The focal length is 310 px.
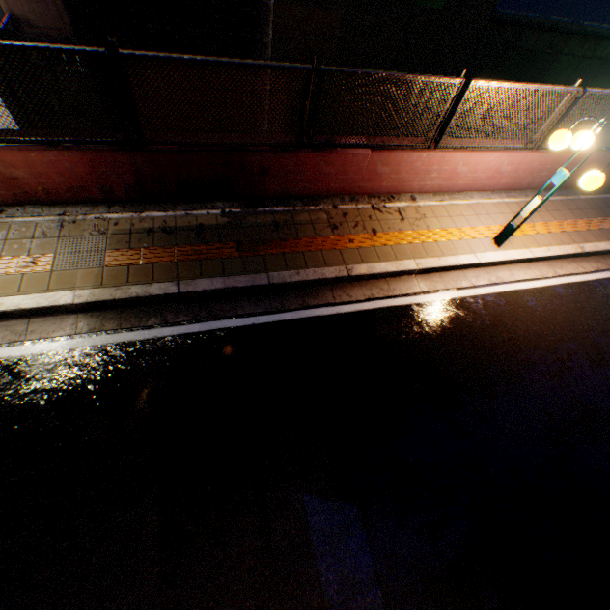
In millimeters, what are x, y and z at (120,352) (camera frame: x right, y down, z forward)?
(-2545, 650, 4247)

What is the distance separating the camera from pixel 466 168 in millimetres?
6505

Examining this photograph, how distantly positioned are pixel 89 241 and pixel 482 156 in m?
7.48

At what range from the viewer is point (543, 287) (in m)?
6.26

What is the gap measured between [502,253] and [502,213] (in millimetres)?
1330

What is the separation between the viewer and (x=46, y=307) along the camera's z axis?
4.23 metres

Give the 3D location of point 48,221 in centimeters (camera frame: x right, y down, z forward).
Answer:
(-411, -135, 494)

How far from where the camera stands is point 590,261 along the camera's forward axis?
6.91 m

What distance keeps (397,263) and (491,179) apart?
3.50 metres

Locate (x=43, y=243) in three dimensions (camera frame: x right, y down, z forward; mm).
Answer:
(-3996, -945, 4715)

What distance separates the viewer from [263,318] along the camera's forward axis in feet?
16.0

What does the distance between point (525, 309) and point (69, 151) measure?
26.4ft

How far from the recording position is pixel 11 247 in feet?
15.1

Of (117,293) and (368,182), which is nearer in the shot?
(117,293)

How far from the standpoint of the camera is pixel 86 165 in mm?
4655

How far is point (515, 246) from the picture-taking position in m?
6.46

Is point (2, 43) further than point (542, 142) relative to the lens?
No

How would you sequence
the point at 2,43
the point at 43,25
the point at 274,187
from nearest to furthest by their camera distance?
the point at 2,43, the point at 274,187, the point at 43,25

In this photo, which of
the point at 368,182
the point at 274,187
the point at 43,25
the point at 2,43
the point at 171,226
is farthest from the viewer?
the point at 43,25

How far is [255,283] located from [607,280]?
24.8 ft

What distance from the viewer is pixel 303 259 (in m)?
5.37

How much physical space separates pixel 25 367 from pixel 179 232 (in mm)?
2809

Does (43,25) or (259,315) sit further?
(43,25)
